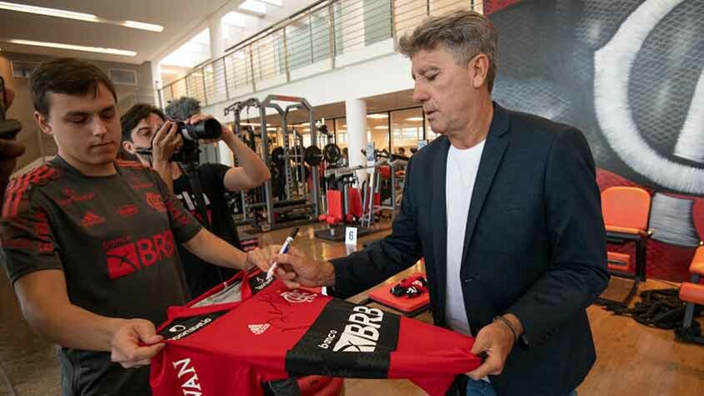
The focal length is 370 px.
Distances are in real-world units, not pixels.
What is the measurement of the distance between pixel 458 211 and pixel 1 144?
103 centimetres

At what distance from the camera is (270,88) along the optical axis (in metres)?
9.19

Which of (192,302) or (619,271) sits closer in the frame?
(192,302)

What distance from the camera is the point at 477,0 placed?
644 cm

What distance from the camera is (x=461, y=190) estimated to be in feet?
3.72

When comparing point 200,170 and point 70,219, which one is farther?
point 200,170

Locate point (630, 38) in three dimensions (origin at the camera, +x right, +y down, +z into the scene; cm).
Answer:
(286, -164, 375)

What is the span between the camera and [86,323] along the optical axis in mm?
859

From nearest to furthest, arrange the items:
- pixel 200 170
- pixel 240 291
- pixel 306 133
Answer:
1. pixel 240 291
2. pixel 200 170
3. pixel 306 133

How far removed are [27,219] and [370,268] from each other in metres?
0.97

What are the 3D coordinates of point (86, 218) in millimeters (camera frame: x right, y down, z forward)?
(-766, 59, 1053)

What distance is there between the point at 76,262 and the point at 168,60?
15644 millimetres

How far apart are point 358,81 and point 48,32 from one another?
30.6 feet

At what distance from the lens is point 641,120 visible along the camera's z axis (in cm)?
376

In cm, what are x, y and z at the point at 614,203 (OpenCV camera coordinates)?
(270, 6, 377)

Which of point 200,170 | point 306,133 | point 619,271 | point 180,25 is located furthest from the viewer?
point 306,133

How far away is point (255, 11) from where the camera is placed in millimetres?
10664

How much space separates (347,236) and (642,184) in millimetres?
3345

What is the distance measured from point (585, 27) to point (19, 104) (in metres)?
13.7

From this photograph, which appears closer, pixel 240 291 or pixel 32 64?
pixel 240 291

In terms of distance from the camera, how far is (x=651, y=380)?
225 centimetres

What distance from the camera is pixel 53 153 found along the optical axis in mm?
10523

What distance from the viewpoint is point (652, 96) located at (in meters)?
3.69
